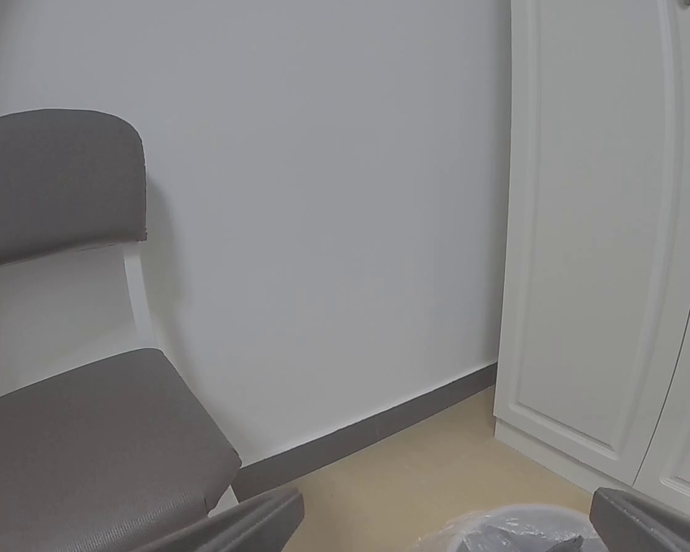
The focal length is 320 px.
What's the depth of the spot at pixel (426, 245) in this frame? (in centimeters) Leave out the unit.
Answer: 81.5
Which one is farther, camera-wise: the spot at pixel (655, 152) or the spot at pixel (425, 423)?
Answer: spot at pixel (425, 423)
Which of these is closer to the viewer: the spot at pixel (672, 195) or the spot at pixel (408, 96)?
Answer: spot at pixel (672, 195)
does the camera sit more than 40 centimetres from the spot at pixel (266, 442)
Answer yes or no.
Answer: Yes
What depth would a depth sensor at the camera report for the spot at pixel (280, 79)? (in centimeters) Leave out the unit.
Answer: 60.8
From the spot at pixel (655, 152), how far is the spot at pixel (672, 195)? (in centimeters) Leave out the unit.
Answer: 7.9
